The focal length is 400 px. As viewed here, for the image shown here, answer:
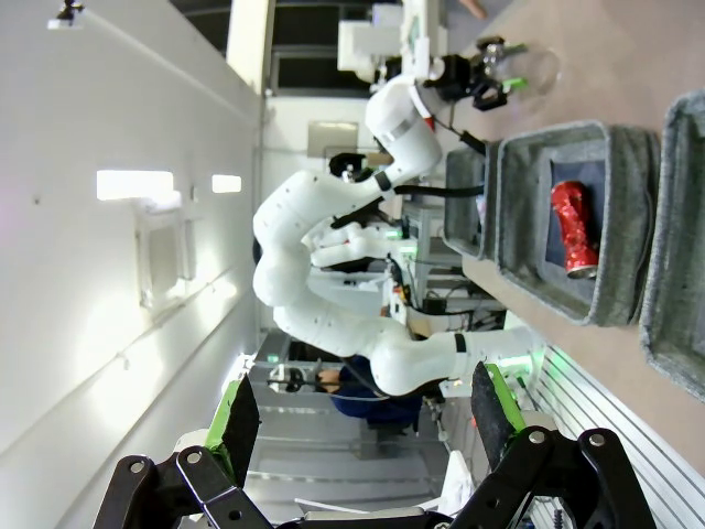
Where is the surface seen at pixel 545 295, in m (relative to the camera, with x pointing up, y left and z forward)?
(-0.029, -0.266, 0.505)

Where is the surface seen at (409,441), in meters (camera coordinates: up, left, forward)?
(-2.000, -0.709, 4.519)

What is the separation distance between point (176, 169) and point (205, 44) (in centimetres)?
137.0

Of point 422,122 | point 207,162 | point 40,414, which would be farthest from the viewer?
point 207,162

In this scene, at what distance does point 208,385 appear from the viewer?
3.664m

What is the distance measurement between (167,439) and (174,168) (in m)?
2.149

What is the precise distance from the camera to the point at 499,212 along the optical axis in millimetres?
611

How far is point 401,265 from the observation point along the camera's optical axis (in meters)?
2.498

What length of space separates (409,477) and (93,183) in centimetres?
390.3

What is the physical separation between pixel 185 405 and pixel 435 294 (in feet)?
7.393

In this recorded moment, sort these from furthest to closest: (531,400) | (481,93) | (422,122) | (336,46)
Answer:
(336,46), (531,400), (422,122), (481,93)

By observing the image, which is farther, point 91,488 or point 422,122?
point 91,488

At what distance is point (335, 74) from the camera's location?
5.731 m

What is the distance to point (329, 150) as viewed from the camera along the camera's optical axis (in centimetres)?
578.8

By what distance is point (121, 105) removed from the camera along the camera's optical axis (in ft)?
6.780

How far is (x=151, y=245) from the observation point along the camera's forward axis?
2614 millimetres

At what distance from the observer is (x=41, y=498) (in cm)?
127.3

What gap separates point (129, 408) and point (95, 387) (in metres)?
0.410

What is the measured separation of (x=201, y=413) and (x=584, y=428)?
351.7 centimetres

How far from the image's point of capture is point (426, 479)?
383.9 centimetres

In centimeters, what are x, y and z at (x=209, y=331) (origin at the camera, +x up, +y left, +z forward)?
(-55.0, 135.8, 372.7)

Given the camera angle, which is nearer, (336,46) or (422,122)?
(422,122)

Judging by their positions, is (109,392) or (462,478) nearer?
(462,478)
